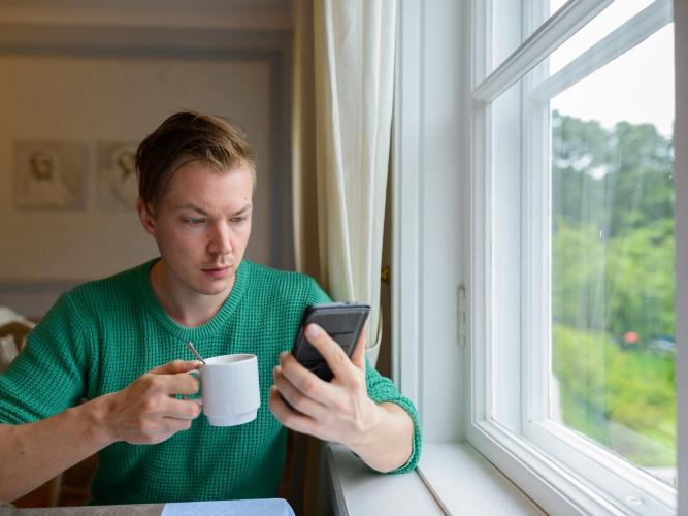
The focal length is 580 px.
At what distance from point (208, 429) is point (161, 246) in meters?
0.41

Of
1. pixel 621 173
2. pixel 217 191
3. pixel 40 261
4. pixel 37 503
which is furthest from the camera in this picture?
pixel 40 261

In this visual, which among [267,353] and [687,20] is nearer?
[687,20]

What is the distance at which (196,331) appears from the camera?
4.12ft

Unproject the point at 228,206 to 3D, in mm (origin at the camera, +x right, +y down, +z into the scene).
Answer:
(-230, -101, 1135)

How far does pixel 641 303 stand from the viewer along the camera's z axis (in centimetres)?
77

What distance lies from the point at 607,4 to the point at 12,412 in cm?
120

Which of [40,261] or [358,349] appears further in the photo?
[40,261]

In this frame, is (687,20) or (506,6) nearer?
(687,20)

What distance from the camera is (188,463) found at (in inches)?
48.4

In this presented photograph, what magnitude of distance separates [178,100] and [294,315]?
3557 mm

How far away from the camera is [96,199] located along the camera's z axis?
14.1 ft

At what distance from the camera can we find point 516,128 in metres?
1.17

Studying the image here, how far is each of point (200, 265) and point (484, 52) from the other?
75cm

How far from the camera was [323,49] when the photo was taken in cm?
131

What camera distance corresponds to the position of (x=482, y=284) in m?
1.24

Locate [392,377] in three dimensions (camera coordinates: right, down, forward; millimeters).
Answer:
(110, 273, 1322)

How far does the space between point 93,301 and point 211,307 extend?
0.87 ft

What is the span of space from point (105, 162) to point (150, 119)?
0.47 metres

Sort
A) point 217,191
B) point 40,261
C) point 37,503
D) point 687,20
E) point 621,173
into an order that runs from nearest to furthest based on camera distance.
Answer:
point 687,20 → point 621,173 → point 217,191 → point 37,503 → point 40,261

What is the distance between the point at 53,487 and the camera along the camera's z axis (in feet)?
7.95

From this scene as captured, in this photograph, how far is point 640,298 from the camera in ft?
2.53

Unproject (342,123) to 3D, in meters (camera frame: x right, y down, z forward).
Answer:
(0.00, -0.30, 1.30)
